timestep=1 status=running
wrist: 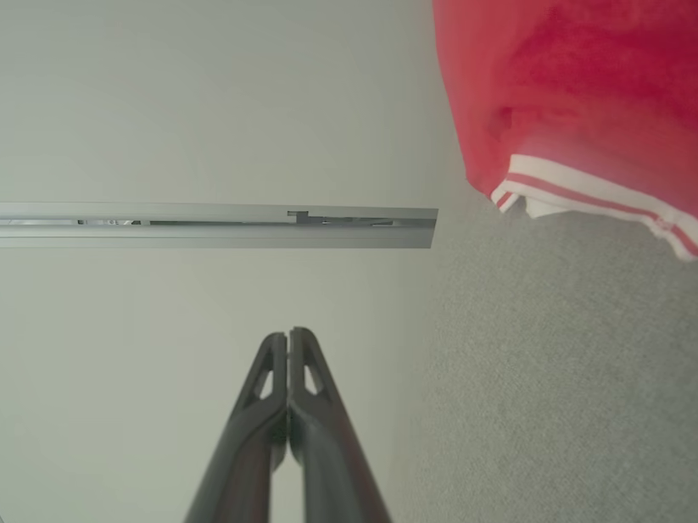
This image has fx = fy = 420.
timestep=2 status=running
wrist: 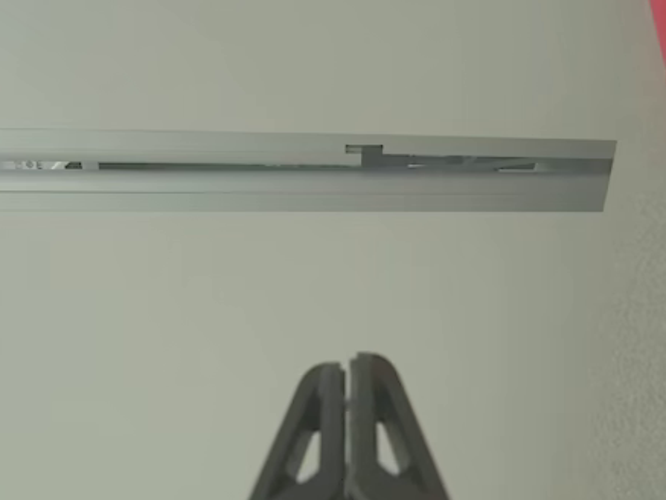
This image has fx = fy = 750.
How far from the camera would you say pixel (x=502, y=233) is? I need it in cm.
71.8
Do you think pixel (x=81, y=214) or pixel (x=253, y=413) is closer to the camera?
pixel (x=81, y=214)
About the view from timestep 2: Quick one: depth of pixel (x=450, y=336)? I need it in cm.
76.4
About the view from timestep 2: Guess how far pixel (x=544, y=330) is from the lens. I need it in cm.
75.9
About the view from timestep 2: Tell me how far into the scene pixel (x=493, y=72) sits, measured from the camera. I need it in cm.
64.9
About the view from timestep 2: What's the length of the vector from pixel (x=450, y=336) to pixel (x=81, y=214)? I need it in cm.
37.9
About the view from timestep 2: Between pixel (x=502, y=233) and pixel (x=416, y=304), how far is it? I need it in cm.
11.0
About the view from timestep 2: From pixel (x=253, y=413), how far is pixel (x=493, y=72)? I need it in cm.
42.7
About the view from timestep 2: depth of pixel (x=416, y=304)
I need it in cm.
74.9
